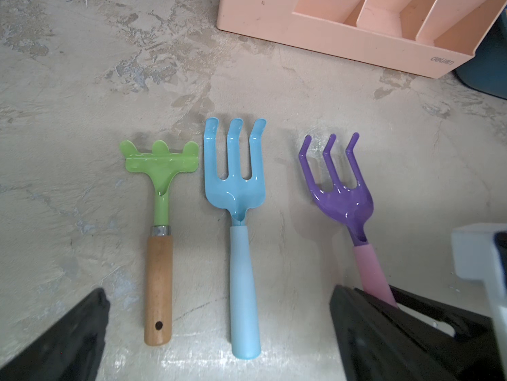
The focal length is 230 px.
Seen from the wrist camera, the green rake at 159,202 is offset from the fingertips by 6 centimetres left.
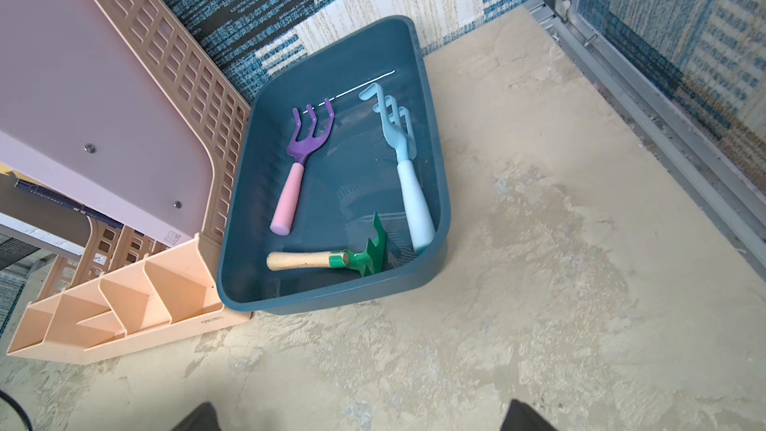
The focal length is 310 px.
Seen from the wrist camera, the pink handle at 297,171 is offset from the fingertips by 10 centimetres left.
